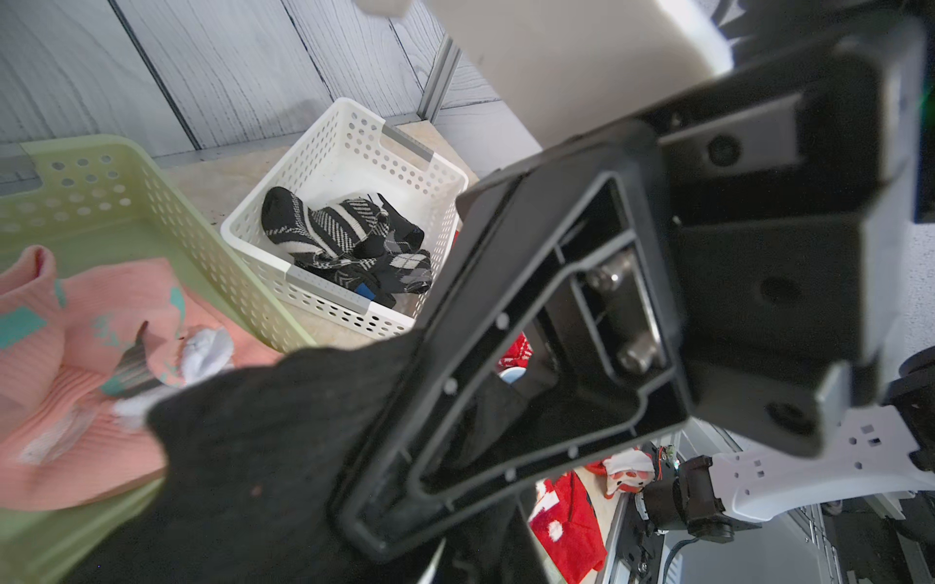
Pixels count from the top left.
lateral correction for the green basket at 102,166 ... left
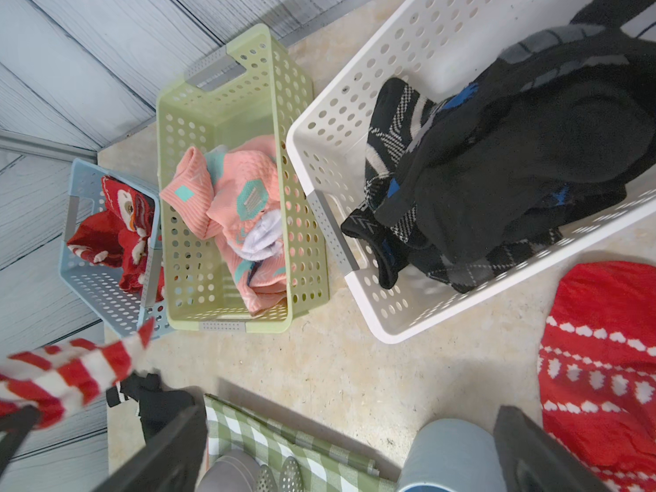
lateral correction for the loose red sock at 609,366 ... right
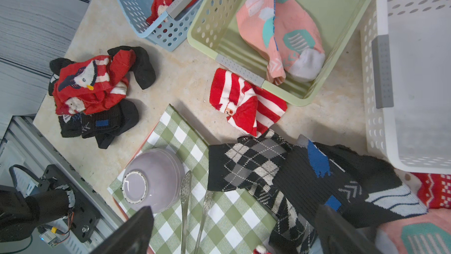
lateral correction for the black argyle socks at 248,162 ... right
